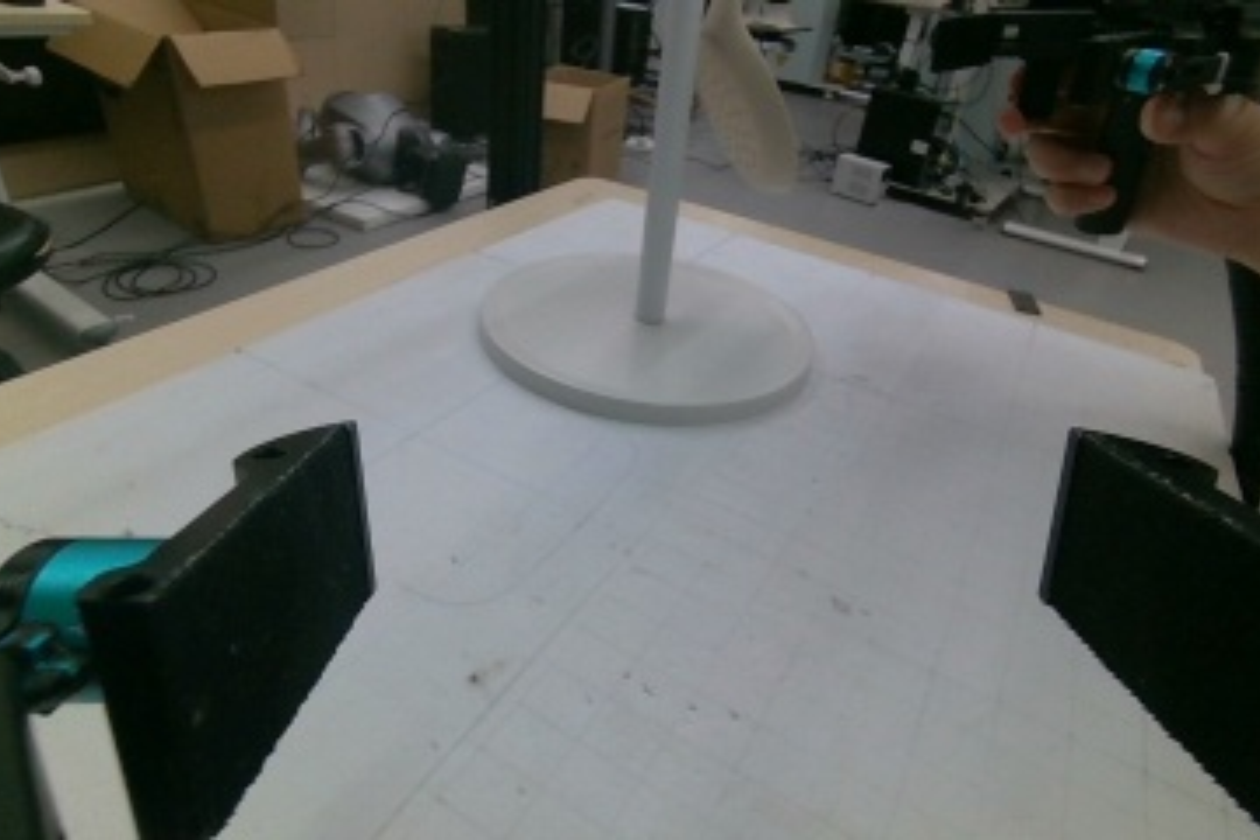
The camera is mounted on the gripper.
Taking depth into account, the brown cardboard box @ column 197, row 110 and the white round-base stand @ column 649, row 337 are 182.2 cm apart.
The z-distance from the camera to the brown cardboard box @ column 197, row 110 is 178.9 cm.
